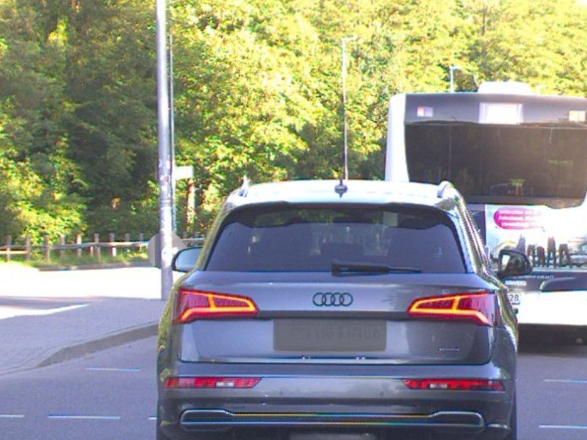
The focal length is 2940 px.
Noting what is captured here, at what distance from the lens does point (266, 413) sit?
14.2m

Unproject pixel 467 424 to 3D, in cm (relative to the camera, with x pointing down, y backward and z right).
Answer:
(98, -1417, 84)

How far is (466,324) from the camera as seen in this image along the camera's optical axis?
46.7 feet

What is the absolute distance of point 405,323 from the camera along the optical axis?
14083mm

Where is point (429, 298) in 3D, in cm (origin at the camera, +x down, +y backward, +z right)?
(38, -1425, 66)

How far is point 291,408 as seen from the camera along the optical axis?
14159 mm

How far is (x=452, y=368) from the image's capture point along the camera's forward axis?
1415 centimetres

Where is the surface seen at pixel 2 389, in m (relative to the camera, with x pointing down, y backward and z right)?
(1.29, -22.71, -2.23)

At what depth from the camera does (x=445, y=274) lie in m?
14.2

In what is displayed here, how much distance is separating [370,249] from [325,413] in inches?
34.1

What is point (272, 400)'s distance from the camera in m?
14.1

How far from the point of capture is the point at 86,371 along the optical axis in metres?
25.0

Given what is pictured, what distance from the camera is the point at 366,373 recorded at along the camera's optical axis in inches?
556
